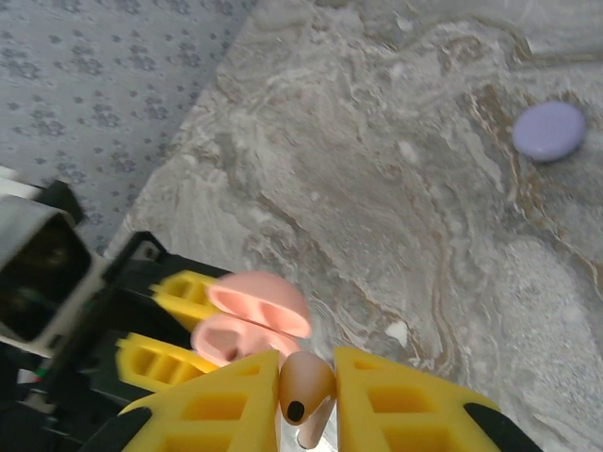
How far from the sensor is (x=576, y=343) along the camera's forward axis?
249 mm

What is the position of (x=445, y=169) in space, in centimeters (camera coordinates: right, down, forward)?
(13.5, -5.4, 34.7)

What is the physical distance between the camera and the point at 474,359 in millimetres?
280

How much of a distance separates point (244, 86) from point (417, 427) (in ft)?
1.969

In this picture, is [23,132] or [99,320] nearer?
[99,320]

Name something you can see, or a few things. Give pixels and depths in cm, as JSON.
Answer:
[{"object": "open case", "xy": [247, 321], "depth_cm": 15.6}, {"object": "pale pink earbud", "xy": [306, 379], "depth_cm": 8.3}]

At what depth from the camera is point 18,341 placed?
0.454 feet

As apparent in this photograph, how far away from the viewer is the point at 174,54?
2.159 ft

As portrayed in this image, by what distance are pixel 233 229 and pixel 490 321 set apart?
31.9 centimetres

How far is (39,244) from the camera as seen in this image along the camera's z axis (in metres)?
0.130

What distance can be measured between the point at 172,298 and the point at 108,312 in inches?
1.24

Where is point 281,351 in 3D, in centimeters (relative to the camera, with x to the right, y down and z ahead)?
(-0.9, 5.1, 14.9)

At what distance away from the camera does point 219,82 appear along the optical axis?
0.637m

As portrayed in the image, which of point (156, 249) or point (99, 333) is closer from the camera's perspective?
point (99, 333)

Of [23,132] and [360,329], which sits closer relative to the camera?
[360,329]

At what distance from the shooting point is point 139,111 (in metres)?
0.659

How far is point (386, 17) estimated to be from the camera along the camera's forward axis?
18.17 inches

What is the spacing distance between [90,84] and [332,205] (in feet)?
1.535
